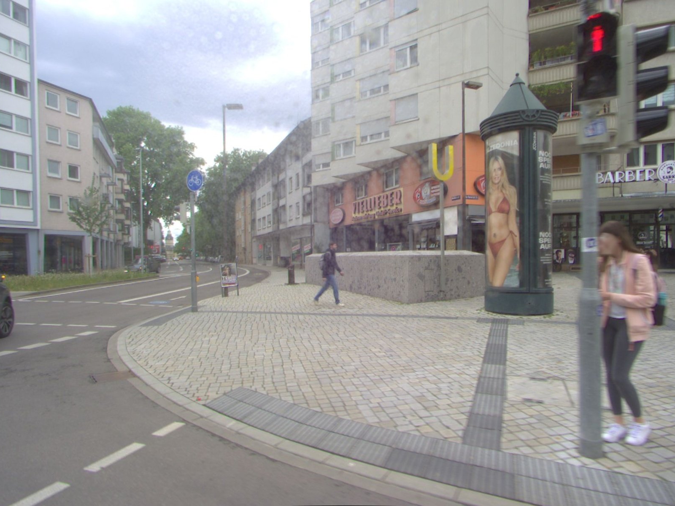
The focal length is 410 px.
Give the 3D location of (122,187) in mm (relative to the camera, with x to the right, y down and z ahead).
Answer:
(-29210, -8498, 56700)

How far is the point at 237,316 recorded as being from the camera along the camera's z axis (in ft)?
34.9

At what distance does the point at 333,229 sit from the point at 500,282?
27.7 metres

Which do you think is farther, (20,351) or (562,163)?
(562,163)

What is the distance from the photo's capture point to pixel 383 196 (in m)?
27.5

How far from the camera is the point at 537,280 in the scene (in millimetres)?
9076

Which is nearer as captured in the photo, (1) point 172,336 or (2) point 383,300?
(1) point 172,336

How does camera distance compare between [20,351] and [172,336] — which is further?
[172,336]

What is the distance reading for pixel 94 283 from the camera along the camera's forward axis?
836 inches

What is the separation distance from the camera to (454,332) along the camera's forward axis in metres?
7.70

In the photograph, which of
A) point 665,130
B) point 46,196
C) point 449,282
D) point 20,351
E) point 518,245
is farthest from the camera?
point 46,196

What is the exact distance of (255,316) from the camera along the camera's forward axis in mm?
10559

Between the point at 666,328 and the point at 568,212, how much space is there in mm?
21186

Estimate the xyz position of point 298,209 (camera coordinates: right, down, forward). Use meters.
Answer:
(-3.94, -4.25, 42.23)

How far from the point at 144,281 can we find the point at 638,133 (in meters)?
25.4

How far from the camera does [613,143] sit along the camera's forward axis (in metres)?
2.91

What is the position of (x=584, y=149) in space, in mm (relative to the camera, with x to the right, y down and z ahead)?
(1842, -737, 3074)

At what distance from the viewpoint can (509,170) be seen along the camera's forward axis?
9310mm

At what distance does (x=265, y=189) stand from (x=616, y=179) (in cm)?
4262

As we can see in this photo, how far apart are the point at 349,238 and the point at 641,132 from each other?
102 ft

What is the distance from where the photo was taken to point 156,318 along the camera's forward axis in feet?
36.4

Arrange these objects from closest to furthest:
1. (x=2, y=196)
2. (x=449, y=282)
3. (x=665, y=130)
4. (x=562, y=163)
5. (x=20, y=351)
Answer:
1. (x=665, y=130)
2. (x=20, y=351)
3. (x=449, y=282)
4. (x=562, y=163)
5. (x=2, y=196)

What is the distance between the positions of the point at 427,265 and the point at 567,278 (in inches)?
413
